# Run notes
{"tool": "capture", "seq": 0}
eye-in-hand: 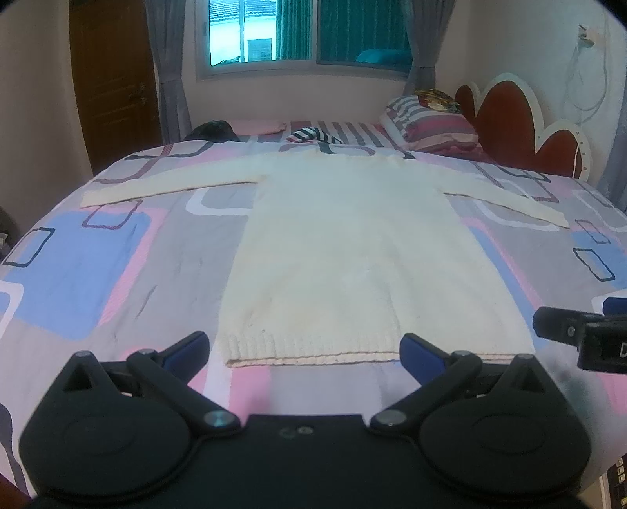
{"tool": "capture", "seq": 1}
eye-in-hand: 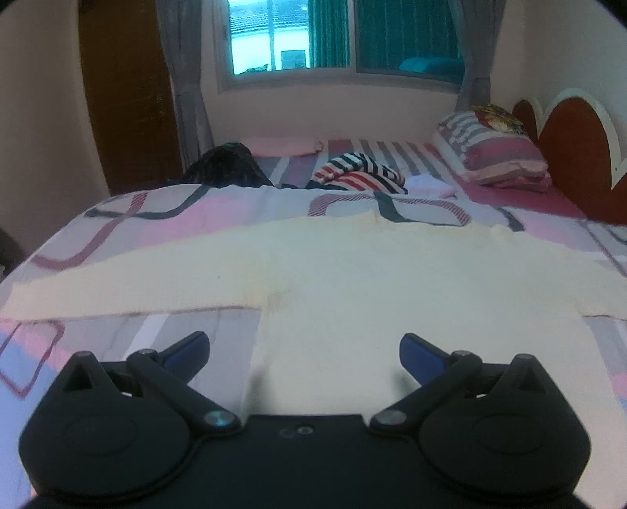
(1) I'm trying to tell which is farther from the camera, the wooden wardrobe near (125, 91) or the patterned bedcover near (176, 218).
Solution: wooden wardrobe
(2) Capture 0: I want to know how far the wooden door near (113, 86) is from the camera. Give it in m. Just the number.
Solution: 1.59
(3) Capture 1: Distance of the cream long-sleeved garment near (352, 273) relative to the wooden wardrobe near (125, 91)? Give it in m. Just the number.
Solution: 2.19
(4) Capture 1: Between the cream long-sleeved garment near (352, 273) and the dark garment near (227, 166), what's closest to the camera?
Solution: cream long-sleeved garment
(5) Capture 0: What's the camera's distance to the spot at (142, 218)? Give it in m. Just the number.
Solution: 0.44
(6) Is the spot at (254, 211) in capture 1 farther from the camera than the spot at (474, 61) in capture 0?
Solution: no
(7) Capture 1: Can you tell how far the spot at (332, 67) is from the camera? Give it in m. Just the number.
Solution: 1.56
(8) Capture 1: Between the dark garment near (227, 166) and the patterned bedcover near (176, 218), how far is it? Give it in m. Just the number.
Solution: 0.46
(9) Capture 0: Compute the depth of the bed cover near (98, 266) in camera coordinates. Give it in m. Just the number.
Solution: 0.35
